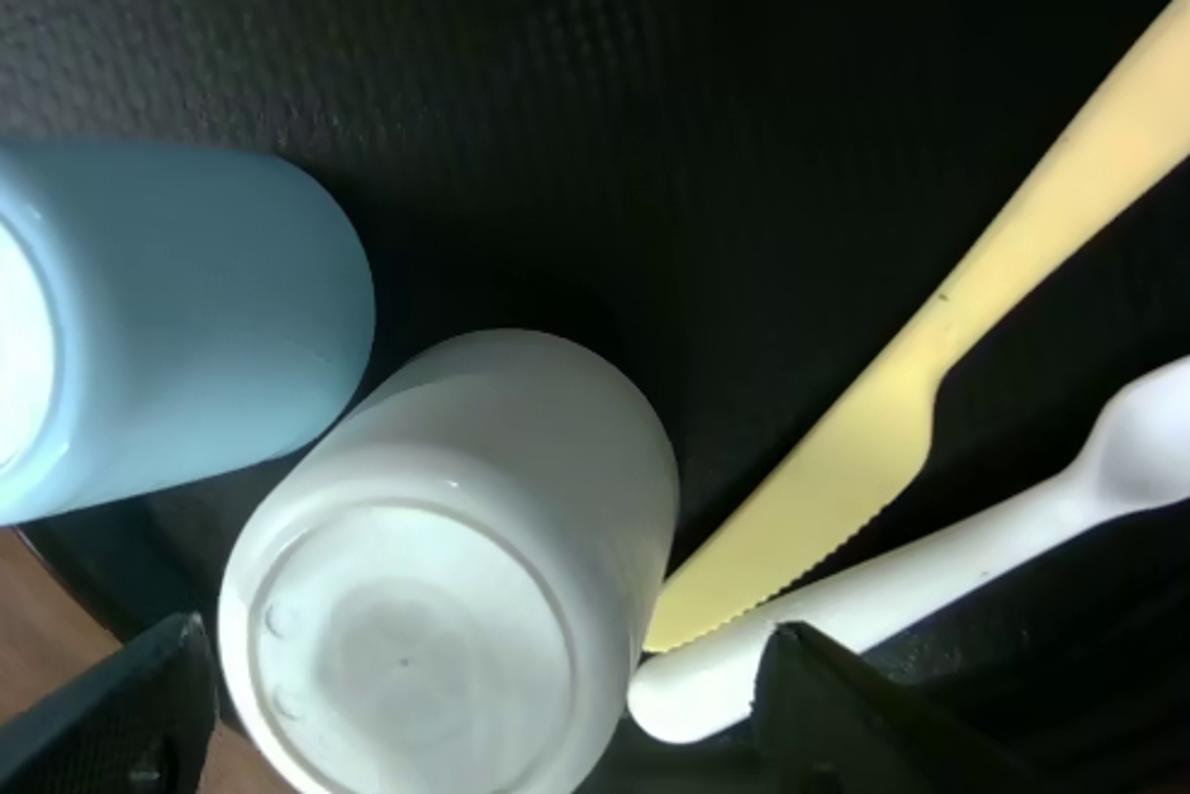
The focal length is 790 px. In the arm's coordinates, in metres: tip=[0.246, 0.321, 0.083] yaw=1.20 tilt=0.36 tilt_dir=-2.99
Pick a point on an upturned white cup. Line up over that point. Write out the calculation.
Upturned white cup: at (442, 570)
Where the gripper would land: (496, 627)
Gap right in the image ~ -0.008 m
Gap up in the image ~ 0.007 m
Image right, in the arm's axes = (cos(yaw), sin(yaw)) = (cos(1.20), sin(1.20)) = (0.362, 0.932)
Image up, in the arm's axes = (-sin(yaw), cos(yaw)) = (-0.932, 0.362)
Move = gap right * image right + gap up * image up = -0.008 * (0.362, 0.932) + 0.007 * (-0.932, 0.362) = (-0.009, -0.005) m
New position = tip + move = (0.246, 0.321) + (-0.009, -0.005) = (0.237, 0.316) m
Length of the move = sqrt((-0.009)**2 + (-0.005)**2) = 0.010 m
Already lined up (within 0.02 m)? 0.010 < 0.02, so yes
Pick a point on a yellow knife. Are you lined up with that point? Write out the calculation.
Yellow knife: at (976, 324)
Where the gripper would land: (496, 627)
Gap right in the image ~ 0.085 m
Gap up in the image ~ 0.037 m
Image right, in the arm's axes = (cos(yaw), sin(yaw)) = (cos(1.20), sin(1.20)) = (0.362, 0.932)
Image up, in the arm's axes = (-sin(yaw), cos(yaw)) = (-0.932, 0.362)
Move = gap right * image right + gap up * image up = 0.085 * (0.362, 0.932) + 0.037 * (-0.932, 0.362) = (-0.004, 0.093) m
New position = tip + move = (0.246, 0.321) + (-0.004, 0.093) = (0.242, 0.414) m
Length of the move = sqrt((-0.004)**2 + 0.093**2) = 0.093 m
Lined up (within 0.02 m)? 0.093 >= 0.02, so no
